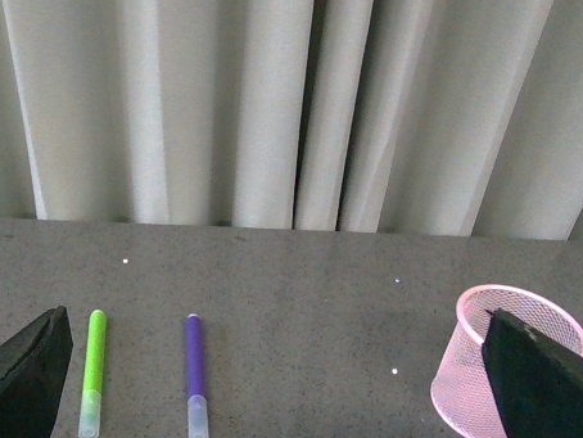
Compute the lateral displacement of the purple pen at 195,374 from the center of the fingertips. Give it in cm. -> 3.5 centimeters to the left
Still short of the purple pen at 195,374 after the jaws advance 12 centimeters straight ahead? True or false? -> true
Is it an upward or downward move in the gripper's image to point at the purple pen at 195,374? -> down
